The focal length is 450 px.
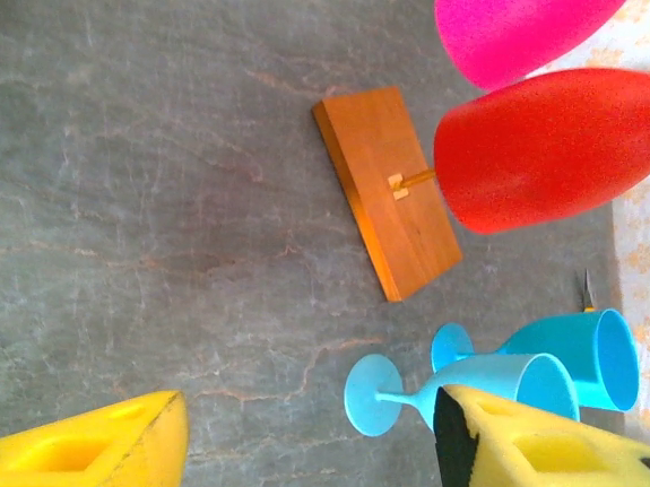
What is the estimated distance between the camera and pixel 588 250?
0.783 metres

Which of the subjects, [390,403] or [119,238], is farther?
[390,403]

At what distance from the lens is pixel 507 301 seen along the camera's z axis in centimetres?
59.7

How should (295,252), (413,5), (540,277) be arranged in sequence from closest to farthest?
(295,252) → (413,5) → (540,277)

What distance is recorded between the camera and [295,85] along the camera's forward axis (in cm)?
43.8

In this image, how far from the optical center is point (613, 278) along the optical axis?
0.829 meters

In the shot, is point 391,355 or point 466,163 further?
point 391,355

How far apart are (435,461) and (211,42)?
461mm

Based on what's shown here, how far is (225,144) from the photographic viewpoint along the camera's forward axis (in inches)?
14.82

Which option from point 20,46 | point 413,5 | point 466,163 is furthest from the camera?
point 413,5

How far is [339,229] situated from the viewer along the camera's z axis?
438 millimetres

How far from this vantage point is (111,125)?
320 millimetres

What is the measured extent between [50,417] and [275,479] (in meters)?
0.173

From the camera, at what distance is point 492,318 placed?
56.7 cm

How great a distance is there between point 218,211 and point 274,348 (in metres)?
0.122

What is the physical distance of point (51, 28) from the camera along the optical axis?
12.06 inches

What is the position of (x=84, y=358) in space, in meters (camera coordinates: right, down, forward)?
(-0.157, 0.075, 0.281)

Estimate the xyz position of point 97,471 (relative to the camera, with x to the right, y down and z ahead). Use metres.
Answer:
(-0.032, 0.032, 0.061)

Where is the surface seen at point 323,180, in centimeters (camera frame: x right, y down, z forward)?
(-0.1, -6.2, 43.8)

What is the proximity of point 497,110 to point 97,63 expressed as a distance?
11.05 inches

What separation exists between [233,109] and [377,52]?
0.226 metres

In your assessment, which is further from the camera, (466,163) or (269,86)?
(269,86)

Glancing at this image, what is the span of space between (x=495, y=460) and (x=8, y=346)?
0.954 ft
